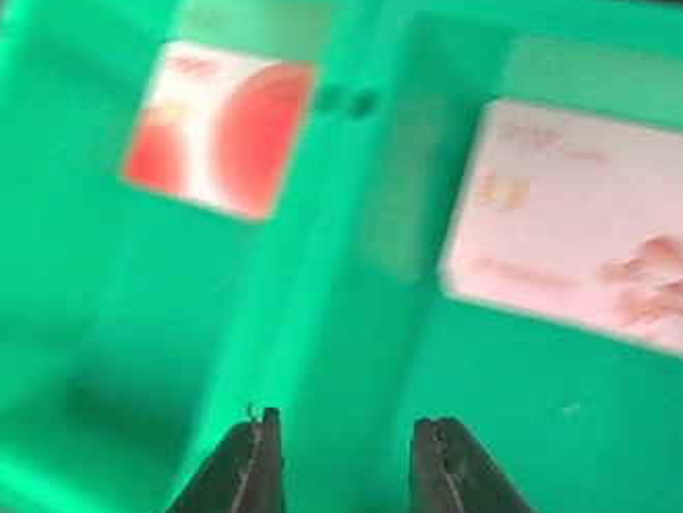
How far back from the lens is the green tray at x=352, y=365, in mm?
207 mm
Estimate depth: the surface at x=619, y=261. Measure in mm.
218 mm
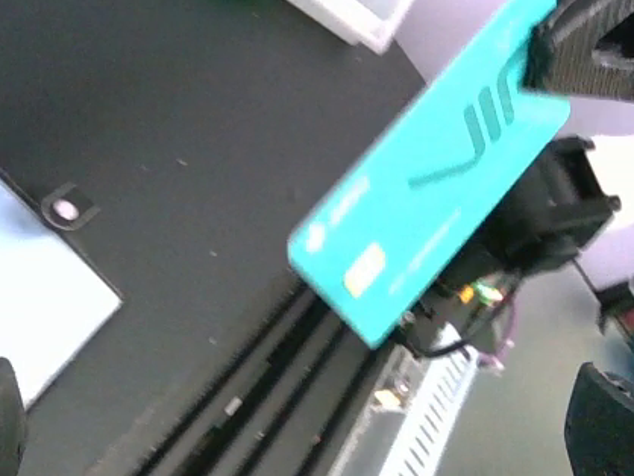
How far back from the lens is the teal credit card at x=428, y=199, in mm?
135 mm
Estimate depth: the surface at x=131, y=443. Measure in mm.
270 mm
